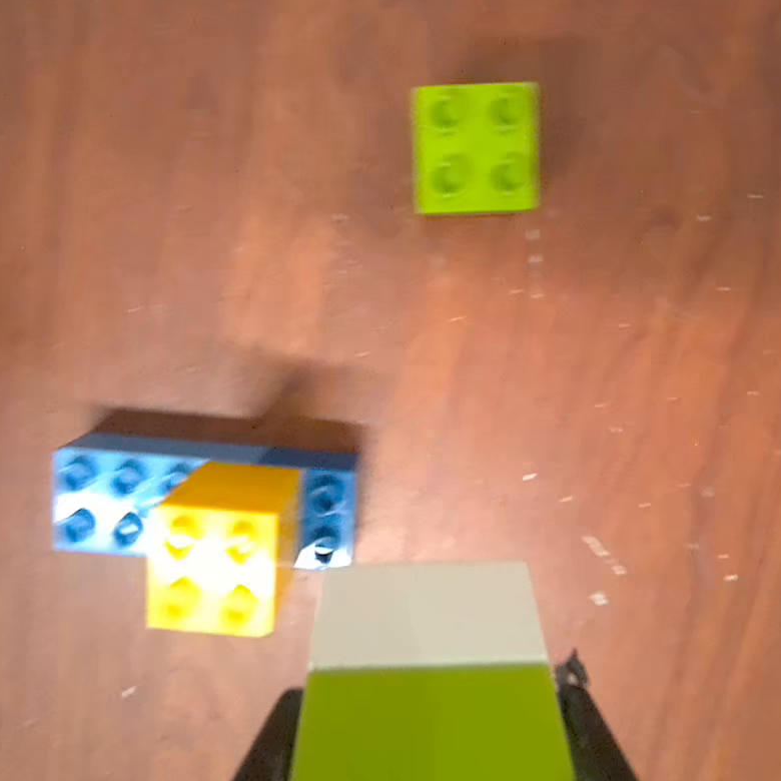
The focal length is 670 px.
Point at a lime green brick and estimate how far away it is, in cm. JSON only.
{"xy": [478, 125], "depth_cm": 17.8}
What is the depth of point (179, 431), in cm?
23.0
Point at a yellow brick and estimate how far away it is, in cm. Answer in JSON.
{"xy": [224, 547], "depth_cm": 17.5}
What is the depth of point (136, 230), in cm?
22.1
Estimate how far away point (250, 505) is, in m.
0.18
